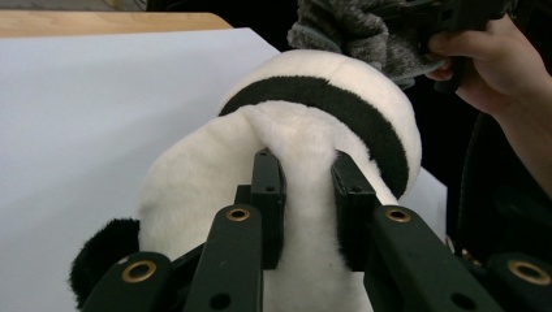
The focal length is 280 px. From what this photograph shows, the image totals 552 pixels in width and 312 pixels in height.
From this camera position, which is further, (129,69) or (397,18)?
(129,69)

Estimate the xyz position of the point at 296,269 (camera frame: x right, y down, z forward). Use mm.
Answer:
(6, 34, 86)

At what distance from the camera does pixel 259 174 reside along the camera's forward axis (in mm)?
87

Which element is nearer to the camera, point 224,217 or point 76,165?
point 224,217

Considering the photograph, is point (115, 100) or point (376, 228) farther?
point (115, 100)

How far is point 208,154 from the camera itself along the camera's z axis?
11.5 centimetres

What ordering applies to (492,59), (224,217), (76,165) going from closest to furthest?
(224,217) → (76,165) → (492,59)

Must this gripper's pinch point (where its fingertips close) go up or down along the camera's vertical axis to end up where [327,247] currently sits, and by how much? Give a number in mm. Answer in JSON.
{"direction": "down", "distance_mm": 20}

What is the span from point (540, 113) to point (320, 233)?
0.316 meters

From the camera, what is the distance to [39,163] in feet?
0.656

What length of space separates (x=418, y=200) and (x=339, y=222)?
0.415m

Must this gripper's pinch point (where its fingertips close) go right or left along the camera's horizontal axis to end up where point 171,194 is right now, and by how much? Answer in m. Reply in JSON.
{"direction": "left", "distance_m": 0.051}

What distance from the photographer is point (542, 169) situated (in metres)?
0.306

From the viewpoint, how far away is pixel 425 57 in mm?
250

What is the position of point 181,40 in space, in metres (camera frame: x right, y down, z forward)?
(-0.140, -0.171, 0.416)

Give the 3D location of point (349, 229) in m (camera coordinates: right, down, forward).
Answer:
(0.021, 0.021, 0.081)

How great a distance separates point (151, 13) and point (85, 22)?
5.00 inches

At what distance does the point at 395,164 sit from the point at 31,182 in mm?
231

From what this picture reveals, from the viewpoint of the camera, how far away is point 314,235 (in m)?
0.086

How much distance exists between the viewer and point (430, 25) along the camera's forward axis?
0.236 m

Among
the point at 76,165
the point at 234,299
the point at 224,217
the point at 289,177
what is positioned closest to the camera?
the point at 234,299

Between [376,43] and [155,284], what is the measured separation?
0.247m

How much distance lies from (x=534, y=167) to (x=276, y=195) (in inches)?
14.58

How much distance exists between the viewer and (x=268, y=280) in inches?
3.44

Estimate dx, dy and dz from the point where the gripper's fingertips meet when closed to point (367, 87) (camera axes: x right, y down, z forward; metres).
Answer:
(0.040, -0.044, 0.039)

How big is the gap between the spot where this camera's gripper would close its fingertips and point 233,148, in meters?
0.029

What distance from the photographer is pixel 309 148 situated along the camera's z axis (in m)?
0.096
